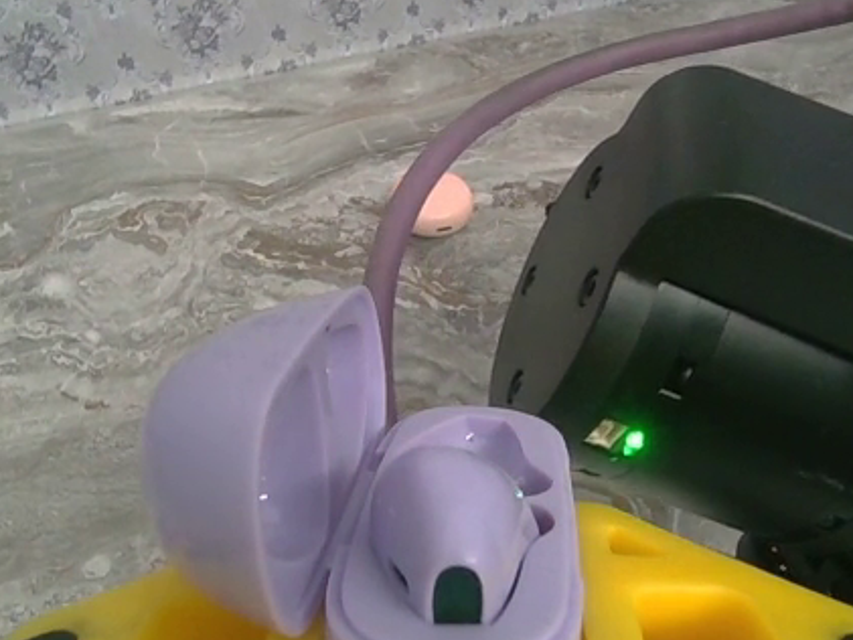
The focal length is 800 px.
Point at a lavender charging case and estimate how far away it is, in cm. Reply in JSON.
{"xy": [444, 628], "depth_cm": 5.6}
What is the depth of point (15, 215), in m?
0.466
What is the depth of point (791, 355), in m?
0.117
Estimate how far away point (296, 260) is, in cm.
44.9
